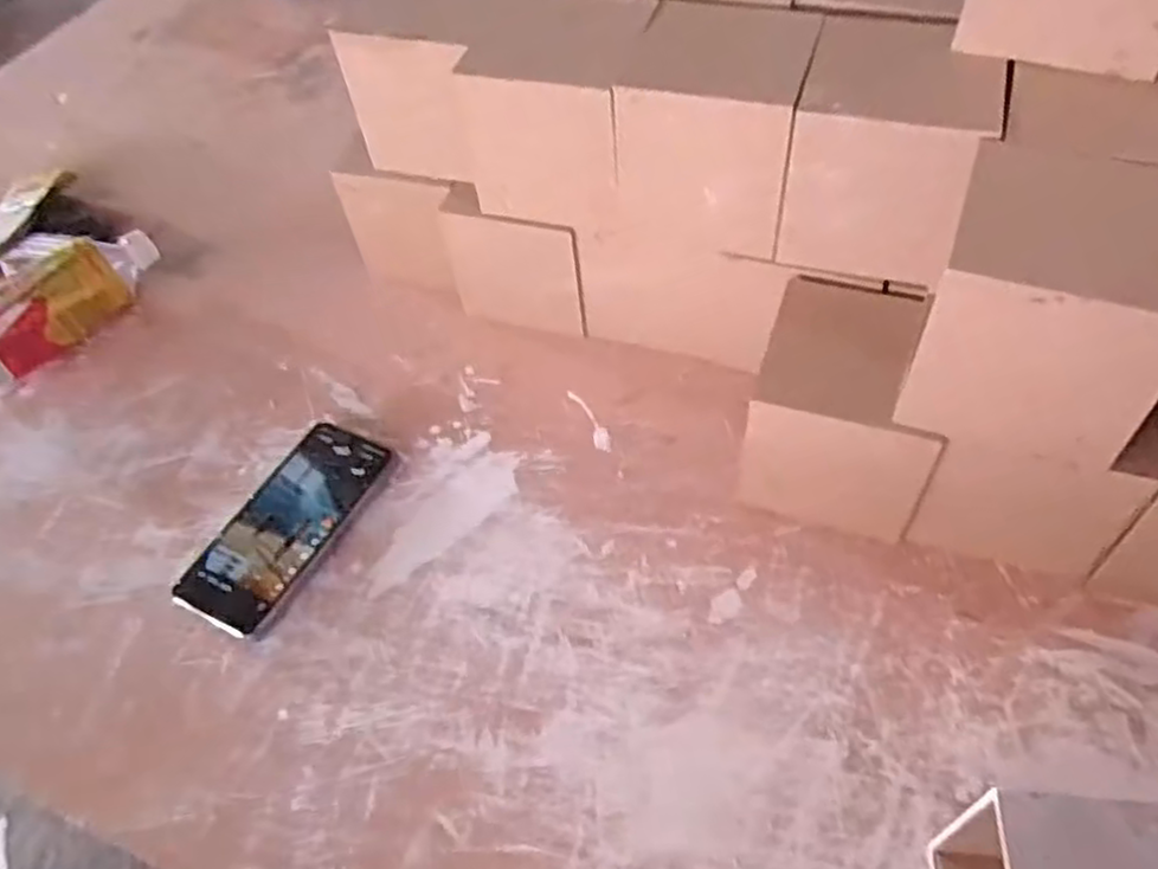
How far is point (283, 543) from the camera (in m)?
0.576
